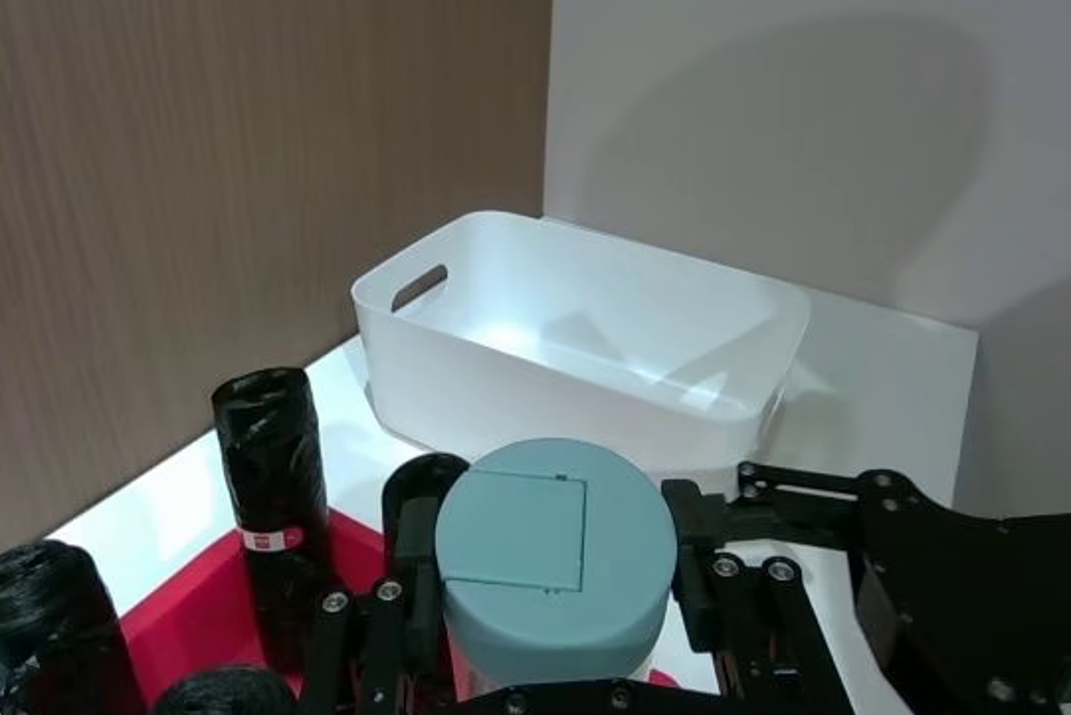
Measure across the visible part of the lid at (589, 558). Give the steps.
Actual size ≈ 4.9 cm
Endpoints: (438, 567), (676, 553)
Size in the image = √((676 - 438)² + (567 - 553)²) = 238 px
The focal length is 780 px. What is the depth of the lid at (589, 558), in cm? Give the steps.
Depth = focal length × actual size / size in the image = 780 × 4.9 / 238 = 16.1 cm
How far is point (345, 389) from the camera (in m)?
0.645
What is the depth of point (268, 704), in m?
0.234
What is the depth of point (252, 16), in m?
0.535
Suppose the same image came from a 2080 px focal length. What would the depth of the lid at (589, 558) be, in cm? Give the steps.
Depth = focal length × actual size / size in the image = 2080 × 4.9 / 238 = 42.8 cm
